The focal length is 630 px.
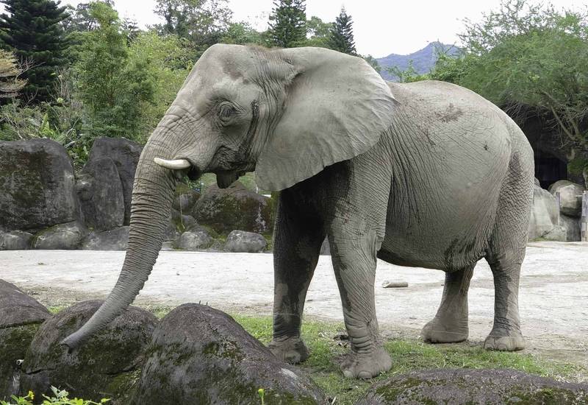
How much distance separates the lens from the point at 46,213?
17906mm

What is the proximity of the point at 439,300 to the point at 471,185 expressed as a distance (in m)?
4.19

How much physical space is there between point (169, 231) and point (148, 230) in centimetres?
1544

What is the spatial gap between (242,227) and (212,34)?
3375 centimetres

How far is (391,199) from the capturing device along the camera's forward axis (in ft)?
15.2

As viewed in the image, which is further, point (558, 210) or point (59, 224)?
point (558, 210)

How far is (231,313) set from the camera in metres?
7.33

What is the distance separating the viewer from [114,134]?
2420 cm

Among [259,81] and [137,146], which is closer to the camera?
[259,81]

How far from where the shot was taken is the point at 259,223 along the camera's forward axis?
1927cm

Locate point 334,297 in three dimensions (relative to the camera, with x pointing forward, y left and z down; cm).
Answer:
(892, -58, 135)

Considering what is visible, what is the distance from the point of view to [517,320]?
17.3 ft

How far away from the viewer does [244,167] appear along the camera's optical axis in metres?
4.17

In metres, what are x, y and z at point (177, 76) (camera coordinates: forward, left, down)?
(31.61, 5.88, -6.36)

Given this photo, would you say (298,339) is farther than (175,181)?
Yes

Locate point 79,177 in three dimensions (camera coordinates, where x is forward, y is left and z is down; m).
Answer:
(19.00, 6.52, -0.77)

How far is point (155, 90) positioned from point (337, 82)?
22221mm

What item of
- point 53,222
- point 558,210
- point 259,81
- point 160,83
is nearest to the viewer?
point 259,81

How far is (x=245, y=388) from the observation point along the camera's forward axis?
117 inches

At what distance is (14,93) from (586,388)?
32314 millimetres

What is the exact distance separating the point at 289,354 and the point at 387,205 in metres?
1.35

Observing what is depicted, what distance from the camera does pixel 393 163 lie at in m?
4.51

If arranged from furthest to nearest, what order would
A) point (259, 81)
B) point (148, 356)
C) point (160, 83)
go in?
point (160, 83) > point (259, 81) > point (148, 356)
